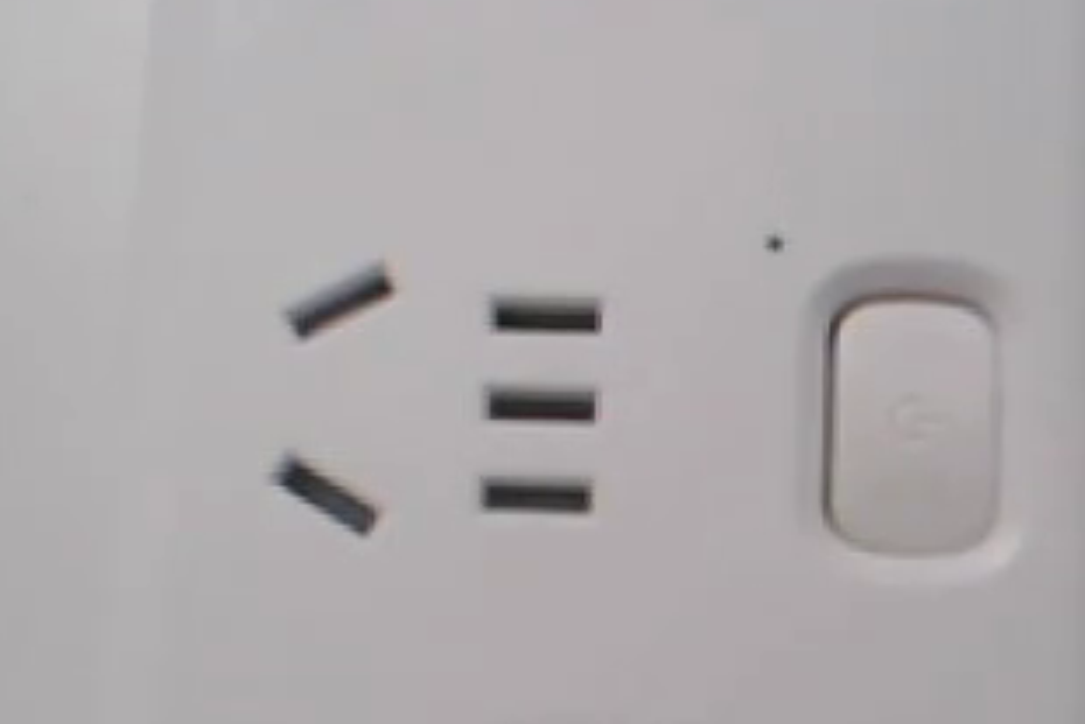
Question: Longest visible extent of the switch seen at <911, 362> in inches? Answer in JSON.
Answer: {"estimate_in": 0.7}

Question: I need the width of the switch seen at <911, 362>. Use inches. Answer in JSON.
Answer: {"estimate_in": 0.4}

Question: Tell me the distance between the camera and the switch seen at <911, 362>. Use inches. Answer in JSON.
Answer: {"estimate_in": 4.5}

